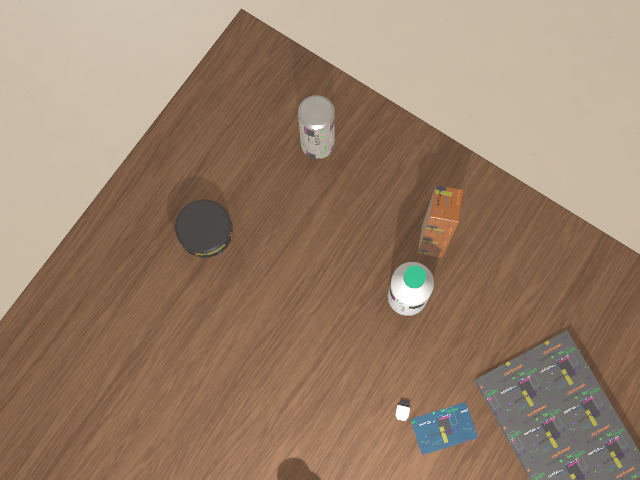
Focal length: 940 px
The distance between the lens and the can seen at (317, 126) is 1.35 meters.
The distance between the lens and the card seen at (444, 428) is 1.37 meters.
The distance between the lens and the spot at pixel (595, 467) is 1.34 meters.
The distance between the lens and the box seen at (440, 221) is 1.26 meters.
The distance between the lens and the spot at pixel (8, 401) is 1.39 meters.
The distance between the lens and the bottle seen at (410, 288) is 1.30 meters.
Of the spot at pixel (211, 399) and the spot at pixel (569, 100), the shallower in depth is the spot at pixel (211, 399).
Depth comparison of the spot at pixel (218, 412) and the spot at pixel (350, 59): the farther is the spot at pixel (350, 59).
